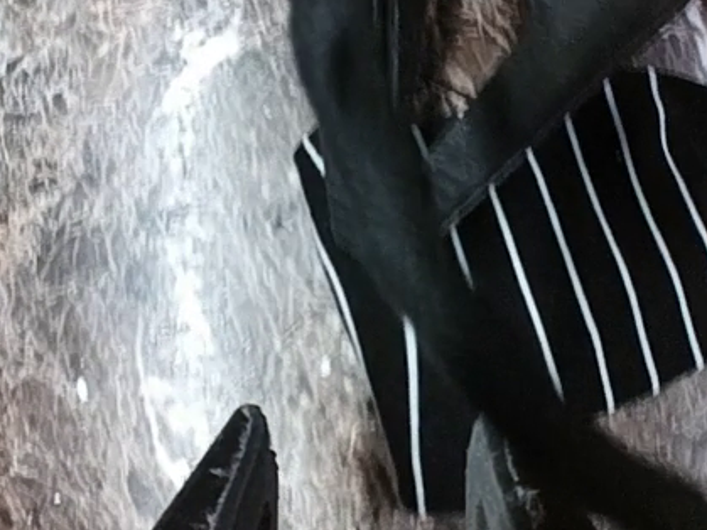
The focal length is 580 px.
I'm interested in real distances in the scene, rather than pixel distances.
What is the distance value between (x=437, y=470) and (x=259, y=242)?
2.67 inches

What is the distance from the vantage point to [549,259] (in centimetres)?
12.7

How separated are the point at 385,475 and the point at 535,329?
0.049m

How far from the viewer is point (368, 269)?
130 millimetres

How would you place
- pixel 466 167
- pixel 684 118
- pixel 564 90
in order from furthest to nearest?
pixel 684 118 → pixel 466 167 → pixel 564 90

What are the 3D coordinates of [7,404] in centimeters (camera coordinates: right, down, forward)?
(-9.5, 3.9, 13.8)

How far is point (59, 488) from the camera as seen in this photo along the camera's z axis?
13.6cm

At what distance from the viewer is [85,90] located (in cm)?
13.7

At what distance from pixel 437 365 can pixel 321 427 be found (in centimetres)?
3.1

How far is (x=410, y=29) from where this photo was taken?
4.10 inches

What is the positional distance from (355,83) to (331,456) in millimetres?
84

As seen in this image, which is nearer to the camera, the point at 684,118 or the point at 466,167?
the point at 466,167

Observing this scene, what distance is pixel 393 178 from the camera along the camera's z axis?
10.4cm

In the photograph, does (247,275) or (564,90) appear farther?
(247,275)

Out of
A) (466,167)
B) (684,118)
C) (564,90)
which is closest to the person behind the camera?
(564,90)

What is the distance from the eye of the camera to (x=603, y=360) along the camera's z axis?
4.99 inches

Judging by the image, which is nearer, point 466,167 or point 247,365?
point 466,167

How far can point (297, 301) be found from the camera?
0.132 meters

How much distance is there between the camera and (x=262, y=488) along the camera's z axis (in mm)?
74

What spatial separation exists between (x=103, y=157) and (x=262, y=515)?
3.98 inches

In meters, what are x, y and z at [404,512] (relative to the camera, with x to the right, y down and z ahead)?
(0.012, 0.059, 0.130)

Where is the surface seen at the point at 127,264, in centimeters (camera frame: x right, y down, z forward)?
(-5.6, 0.0, 13.5)

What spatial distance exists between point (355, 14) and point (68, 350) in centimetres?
10.9
